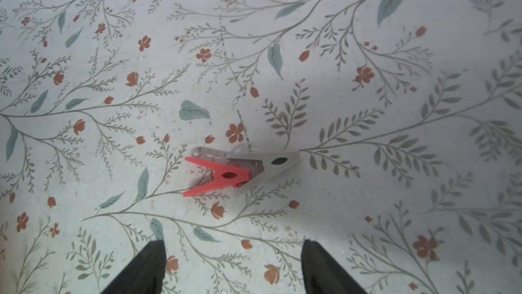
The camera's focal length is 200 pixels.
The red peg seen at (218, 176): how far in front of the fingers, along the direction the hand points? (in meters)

Roughly 0.064 m ahead of the tips.

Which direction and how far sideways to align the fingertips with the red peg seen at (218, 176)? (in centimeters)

1.2 cm left, roughly.

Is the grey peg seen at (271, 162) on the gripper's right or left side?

I'd say right.

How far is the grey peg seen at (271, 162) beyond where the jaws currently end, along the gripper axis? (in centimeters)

Around 6.2 cm forward.

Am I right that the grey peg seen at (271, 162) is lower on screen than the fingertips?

No.

